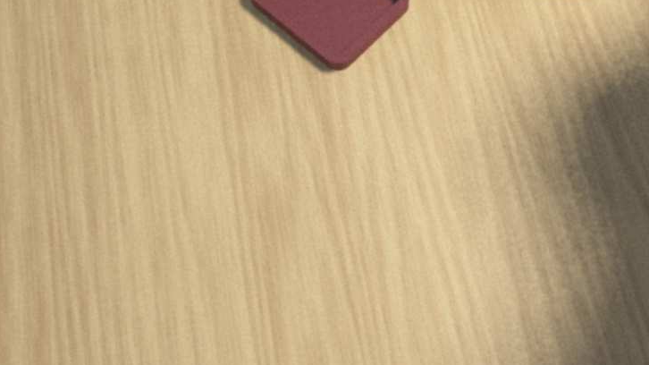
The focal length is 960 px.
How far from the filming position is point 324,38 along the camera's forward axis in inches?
27.82

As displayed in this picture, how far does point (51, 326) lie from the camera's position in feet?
2.099

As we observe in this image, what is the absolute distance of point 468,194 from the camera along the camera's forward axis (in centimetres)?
65.5

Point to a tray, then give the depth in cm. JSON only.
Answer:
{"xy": [330, 2], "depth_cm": 71.8}

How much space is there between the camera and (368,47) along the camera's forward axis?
0.704m

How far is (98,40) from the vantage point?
72.2cm

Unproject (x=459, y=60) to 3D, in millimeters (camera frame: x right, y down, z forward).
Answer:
(99, -89, 695)

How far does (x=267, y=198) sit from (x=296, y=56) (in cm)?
11.3

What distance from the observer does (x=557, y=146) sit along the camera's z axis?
66.4 centimetres

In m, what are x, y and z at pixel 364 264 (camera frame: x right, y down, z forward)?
(0.027, 0.055, 0.641)

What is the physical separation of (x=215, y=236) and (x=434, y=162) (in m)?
0.159

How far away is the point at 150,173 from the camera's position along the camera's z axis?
677 mm

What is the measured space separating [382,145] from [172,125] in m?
0.152

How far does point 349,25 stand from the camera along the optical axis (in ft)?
2.327
